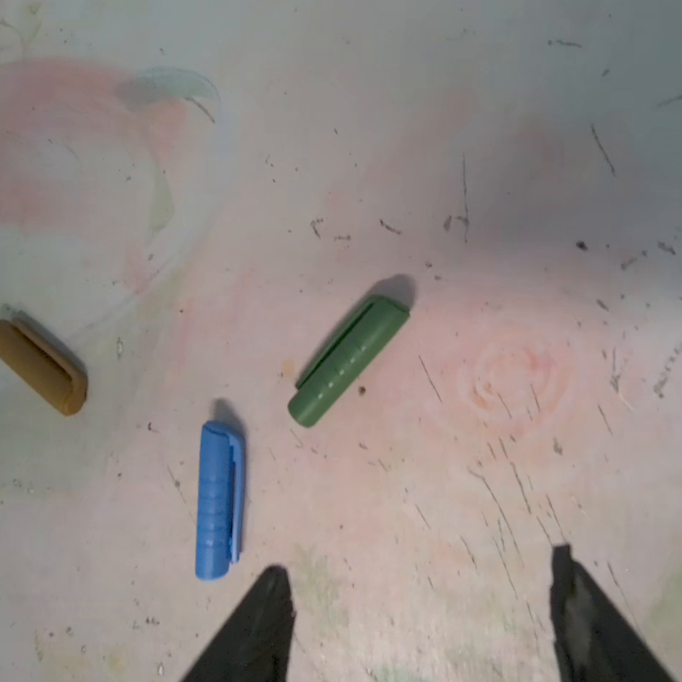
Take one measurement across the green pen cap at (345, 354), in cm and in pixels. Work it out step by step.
Physical span ≈ 5.7 cm
Edges: (292, 416), (393, 300)
Span in pixels = √((393 − 292)² + (416 − 300)²) = 154 px
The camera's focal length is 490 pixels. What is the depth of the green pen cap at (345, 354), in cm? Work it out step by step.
Depth = focal length × physical span / span in pixels = 490 × 5.7 / 154 = 18.1 cm
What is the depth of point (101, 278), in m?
0.22
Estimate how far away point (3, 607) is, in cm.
24.1
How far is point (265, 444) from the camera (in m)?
0.20
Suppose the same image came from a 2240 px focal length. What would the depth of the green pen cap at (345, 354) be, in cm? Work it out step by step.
Depth = focal length × physical span / span in pixels = 2240 × 5.7 / 154 = 82.9 cm
